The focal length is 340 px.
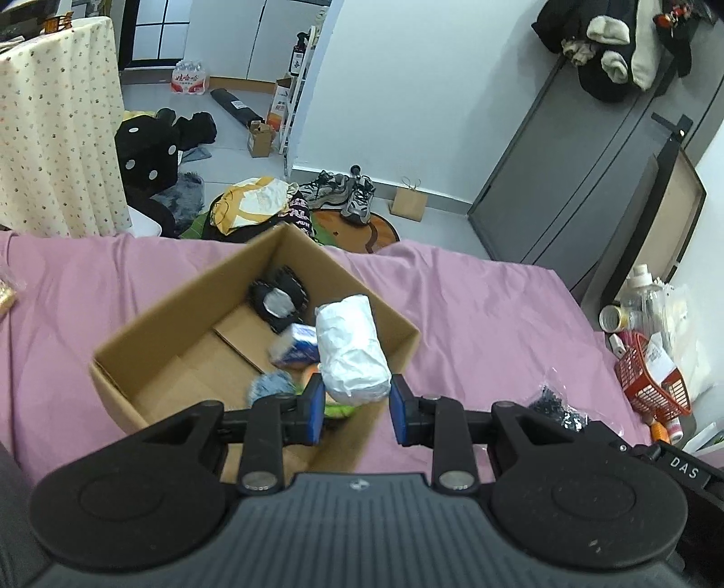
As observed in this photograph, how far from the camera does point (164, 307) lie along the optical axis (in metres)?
0.192

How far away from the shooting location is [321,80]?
95.1 centimetres

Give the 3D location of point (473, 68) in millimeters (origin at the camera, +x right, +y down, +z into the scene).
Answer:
(423, -858, 962)

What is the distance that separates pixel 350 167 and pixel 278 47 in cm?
120.3

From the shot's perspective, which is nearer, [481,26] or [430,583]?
[430,583]

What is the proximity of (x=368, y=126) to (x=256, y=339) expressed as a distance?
1089 mm

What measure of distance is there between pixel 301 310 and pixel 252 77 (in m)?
2.146

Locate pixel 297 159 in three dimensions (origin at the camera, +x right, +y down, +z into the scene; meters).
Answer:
(-0.232, -0.543, 1.194)

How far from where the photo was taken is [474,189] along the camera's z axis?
4.749 feet

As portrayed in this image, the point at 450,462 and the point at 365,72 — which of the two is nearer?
the point at 450,462

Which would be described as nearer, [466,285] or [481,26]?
[466,285]

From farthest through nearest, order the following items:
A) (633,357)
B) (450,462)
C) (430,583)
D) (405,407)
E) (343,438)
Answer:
(633,357) > (343,438) > (405,407) > (450,462) > (430,583)

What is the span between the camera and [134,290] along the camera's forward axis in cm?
28.4

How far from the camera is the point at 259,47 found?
157.8 centimetres

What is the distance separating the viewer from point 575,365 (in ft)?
1.348

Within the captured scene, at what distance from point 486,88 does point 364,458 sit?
132.2cm

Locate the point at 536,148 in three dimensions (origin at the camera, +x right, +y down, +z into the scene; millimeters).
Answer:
(725, -620, 1120)

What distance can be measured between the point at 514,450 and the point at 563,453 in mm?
12

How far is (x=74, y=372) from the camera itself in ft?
0.710

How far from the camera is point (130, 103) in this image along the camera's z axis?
1.387 meters

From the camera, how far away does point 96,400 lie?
0.703ft

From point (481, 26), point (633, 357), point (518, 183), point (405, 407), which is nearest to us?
point (405, 407)

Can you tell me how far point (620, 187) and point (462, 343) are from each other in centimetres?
92.2
